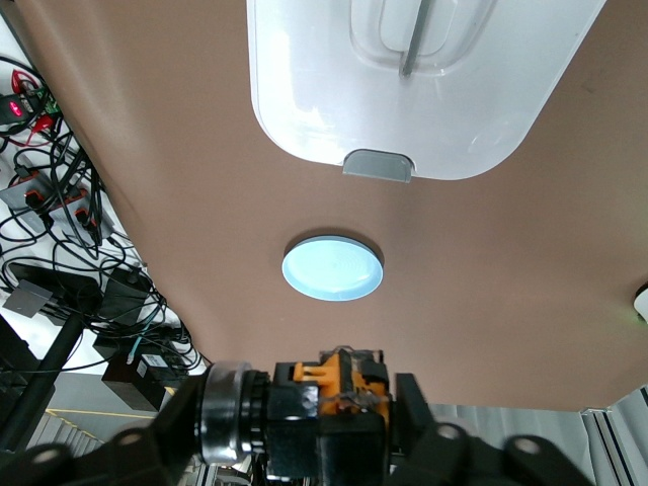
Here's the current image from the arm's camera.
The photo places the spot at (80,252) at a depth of 30.3 inches.
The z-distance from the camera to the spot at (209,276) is 31.1 inches.
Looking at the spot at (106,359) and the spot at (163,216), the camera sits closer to the spot at (163,216).
